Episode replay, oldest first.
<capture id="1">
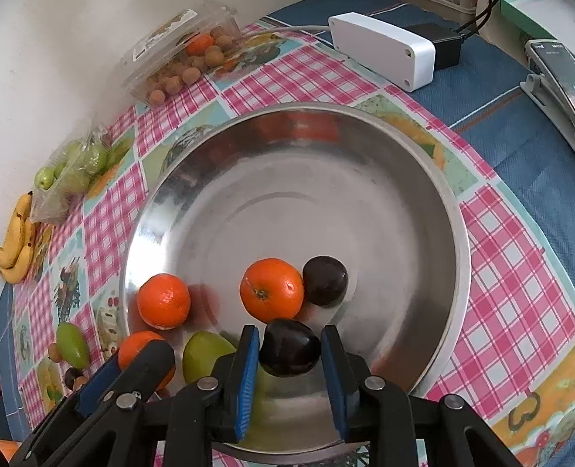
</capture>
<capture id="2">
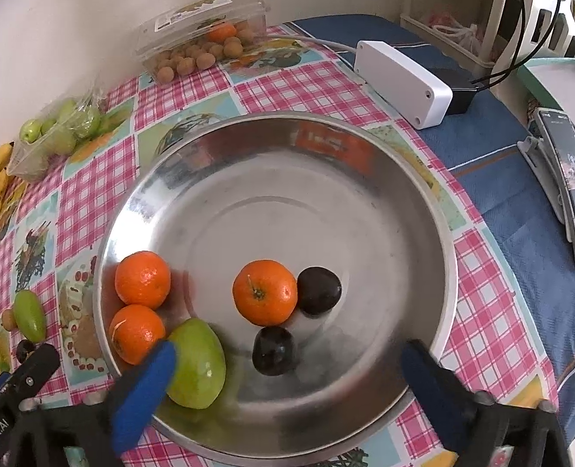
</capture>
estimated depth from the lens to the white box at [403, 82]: 20.1 cm.
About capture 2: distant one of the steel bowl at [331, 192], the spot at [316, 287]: The steel bowl at [331, 192].
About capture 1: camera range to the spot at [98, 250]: 25.1 cm.
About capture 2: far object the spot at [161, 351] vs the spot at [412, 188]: The spot at [412, 188].
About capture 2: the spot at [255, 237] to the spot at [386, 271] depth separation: 2.4 cm.
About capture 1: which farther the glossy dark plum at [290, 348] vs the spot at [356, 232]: The spot at [356, 232].
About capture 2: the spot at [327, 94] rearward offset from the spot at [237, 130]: 5.0 cm.
